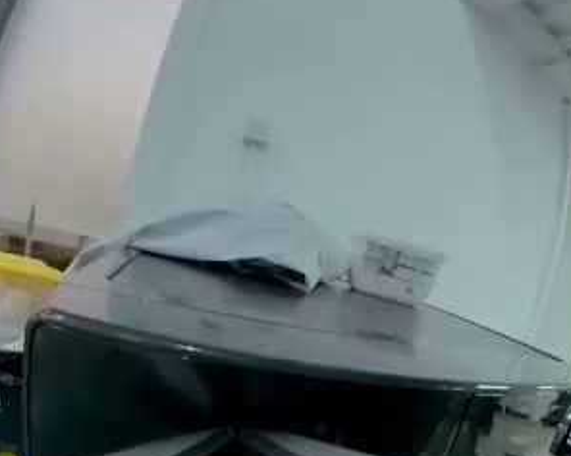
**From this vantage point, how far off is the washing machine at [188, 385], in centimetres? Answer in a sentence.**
The distance from the camera to the washing machine at [188, 385] is 9.4 centimetres.

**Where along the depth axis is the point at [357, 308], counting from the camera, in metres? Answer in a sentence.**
From the lens, the point at [357, 308] is about 0.294 metres away.

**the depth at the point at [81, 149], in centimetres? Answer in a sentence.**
The depth of the point at [81, 149] is 106.9 centimetres.

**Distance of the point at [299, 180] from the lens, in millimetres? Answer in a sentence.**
The camera is separated from the point at [299, 180] by 1037 millimetres.

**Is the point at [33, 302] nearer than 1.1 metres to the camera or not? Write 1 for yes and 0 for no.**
1

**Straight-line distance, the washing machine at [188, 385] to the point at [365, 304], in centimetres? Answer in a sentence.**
Taking depth into account, the washing machine at [188, 385] and the point at [365, 304] are 27.5 centimetres apart.

